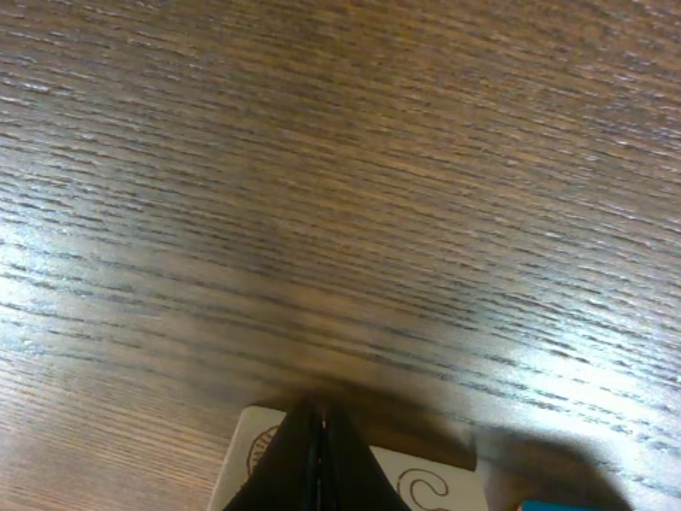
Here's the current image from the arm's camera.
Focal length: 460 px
- How far back from the lens is pixel column 478, row 222? I need it in m. Tell me briefly.
- About 0.09 metres from the camera.
- Estimate the camera's range to pixel column 199, row 427. I need it in m. Tell me briefly.
- The camera is 0.12 metres from pixel column 199, row 427.
- What's the depth of pixel column 202, row 159 in this frame? I need it in m. Tell me briefly.
- 0.09 metres or so.
- Estimate, in the real 3D scene, the distance from pixel column 251, row 290 to pixel column 478, row 222. I need it in m. Tell me briefly.
- Looks like 0.05 metres.
- camera to pixel column 389, row 470 distance pls
I need it in m. Tell me briefly.
- Roughly 0.11 metres.
- Can you tell how far pixel column 508, row 247 is from the camera? I need it in m. Tell me briefly.
- It's 0.09 metres away.
- Please tell me the depth of pixel column 548, row 361 as seen from the camera. I need it in m. Tell me briefly.
- About 0.10 metres from the camera.
